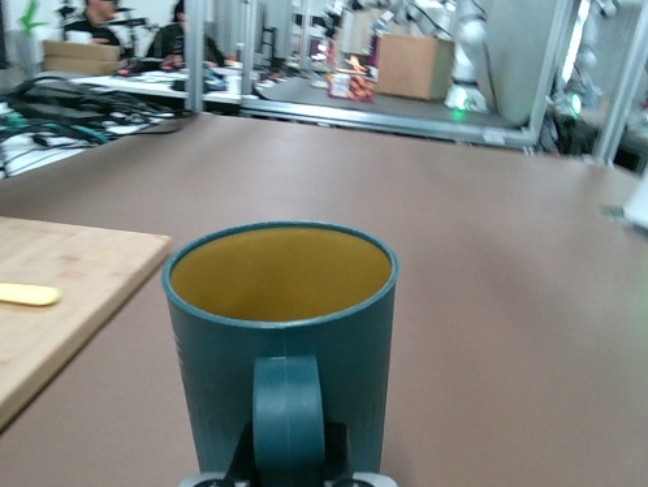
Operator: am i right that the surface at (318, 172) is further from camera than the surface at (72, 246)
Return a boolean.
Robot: true
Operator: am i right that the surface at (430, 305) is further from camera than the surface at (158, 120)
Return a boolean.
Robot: false
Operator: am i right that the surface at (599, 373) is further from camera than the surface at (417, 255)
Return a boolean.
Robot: false
